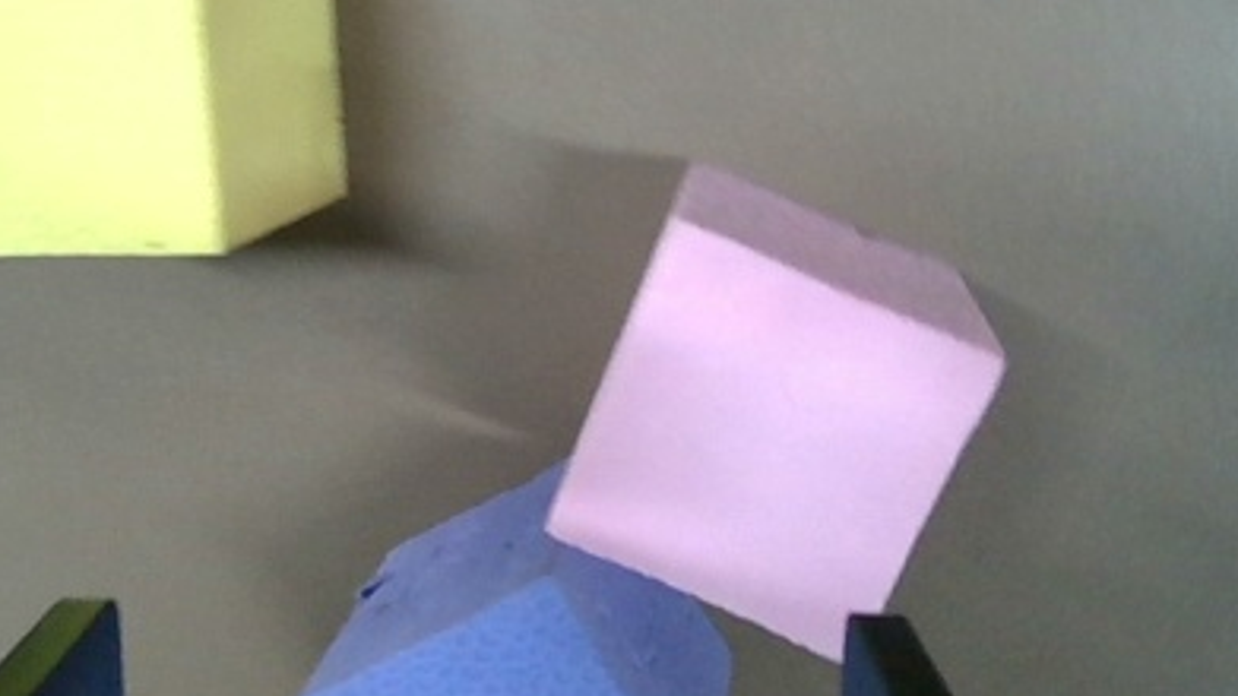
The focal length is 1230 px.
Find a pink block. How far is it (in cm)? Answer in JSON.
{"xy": [799, 381], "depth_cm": 20.8}
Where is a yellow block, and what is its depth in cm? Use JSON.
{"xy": [118, 87], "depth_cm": 21.3}
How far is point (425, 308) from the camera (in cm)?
27.9
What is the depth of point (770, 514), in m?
0.21
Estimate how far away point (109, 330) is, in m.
0.29
